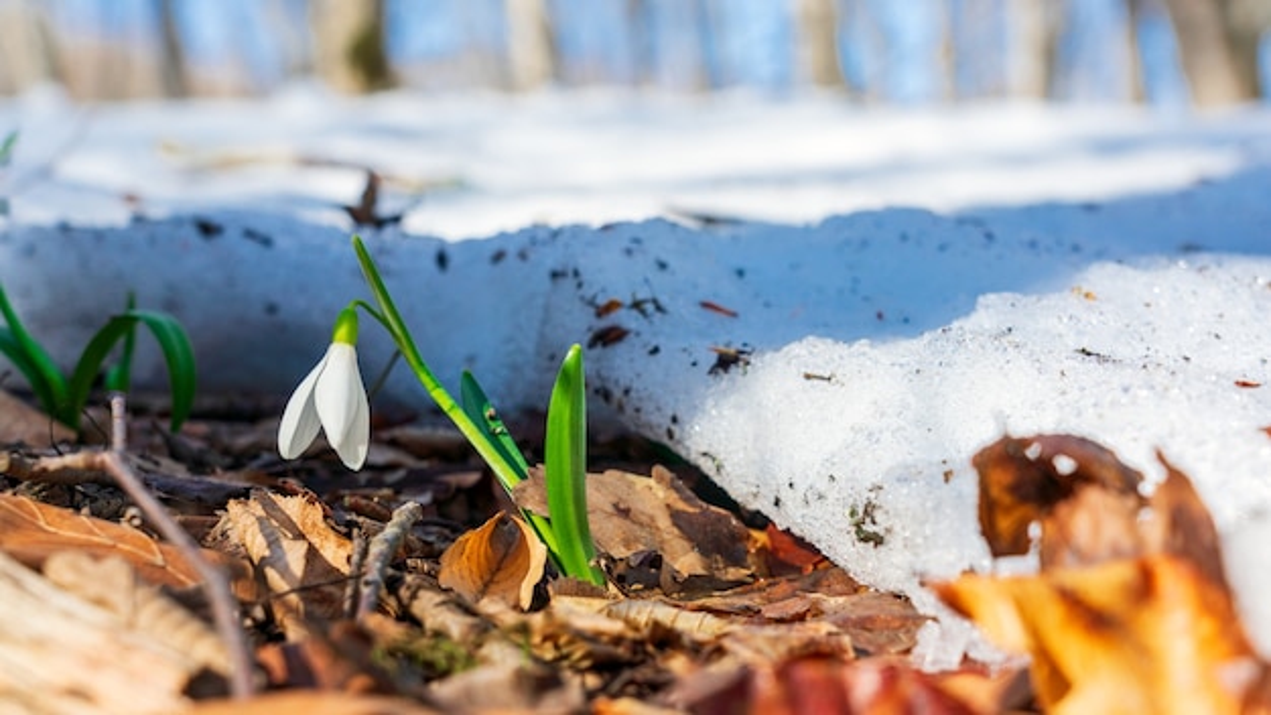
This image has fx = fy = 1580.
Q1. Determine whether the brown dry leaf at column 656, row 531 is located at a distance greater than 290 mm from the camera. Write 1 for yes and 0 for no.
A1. 1

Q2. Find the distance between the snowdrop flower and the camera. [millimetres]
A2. 377 mm

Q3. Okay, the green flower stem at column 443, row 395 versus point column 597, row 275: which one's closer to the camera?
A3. the green flower stem at column 443, row 395

